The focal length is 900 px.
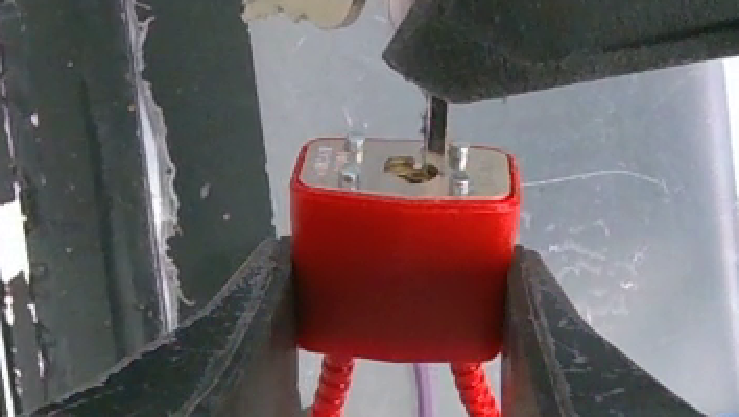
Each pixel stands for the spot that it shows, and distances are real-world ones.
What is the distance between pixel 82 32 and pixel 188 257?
0.10 m

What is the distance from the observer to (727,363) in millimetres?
637

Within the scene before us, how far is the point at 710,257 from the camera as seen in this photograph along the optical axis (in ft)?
2.06

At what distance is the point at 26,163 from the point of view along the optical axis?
0.37 metres

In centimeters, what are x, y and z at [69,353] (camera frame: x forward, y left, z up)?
(37.7, 11.9, -5.8)

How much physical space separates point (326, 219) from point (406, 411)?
35.5 centimetres

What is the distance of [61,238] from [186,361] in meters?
0.30

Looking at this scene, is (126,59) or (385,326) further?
(126,59)

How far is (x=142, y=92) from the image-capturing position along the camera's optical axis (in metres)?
0.39

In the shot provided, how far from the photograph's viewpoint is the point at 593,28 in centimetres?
10.9

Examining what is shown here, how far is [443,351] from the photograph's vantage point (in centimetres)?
13.8

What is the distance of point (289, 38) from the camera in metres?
0.43

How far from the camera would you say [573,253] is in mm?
541

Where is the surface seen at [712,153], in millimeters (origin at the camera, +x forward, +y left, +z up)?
(626, -247, 40)

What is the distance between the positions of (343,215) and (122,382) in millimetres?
46

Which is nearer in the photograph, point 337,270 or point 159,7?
point 337,270

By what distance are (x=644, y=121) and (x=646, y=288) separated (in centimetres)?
11.0

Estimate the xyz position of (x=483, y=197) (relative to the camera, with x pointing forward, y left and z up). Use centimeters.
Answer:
(12.8, -1.6, 0.2)

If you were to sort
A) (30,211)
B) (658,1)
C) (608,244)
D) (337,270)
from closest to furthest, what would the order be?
(658,1) < (337,270) < (30,211) < (608,244)

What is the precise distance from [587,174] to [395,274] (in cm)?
43.7

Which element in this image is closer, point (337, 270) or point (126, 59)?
point (337, 270)

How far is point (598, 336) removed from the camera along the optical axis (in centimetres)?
10.2

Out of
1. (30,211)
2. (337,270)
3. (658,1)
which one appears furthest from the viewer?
(30,211)
